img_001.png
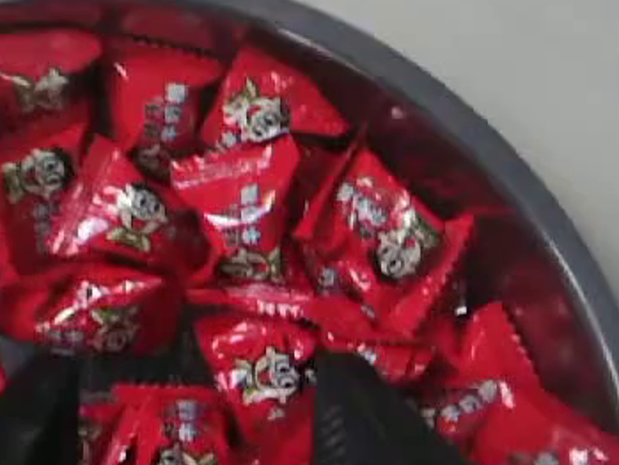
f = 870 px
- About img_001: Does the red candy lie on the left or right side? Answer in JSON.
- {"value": "left"}
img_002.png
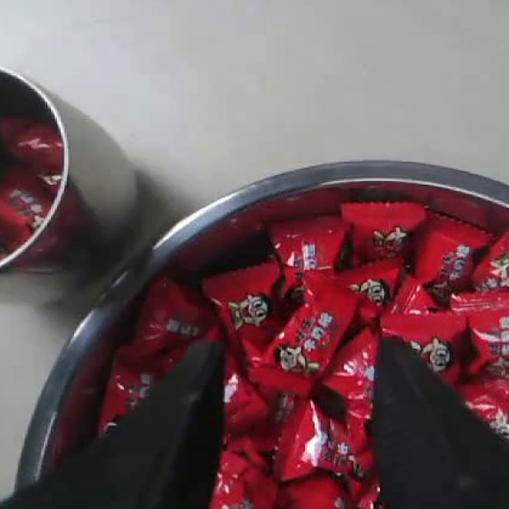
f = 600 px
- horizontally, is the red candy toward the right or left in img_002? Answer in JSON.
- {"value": "right"}
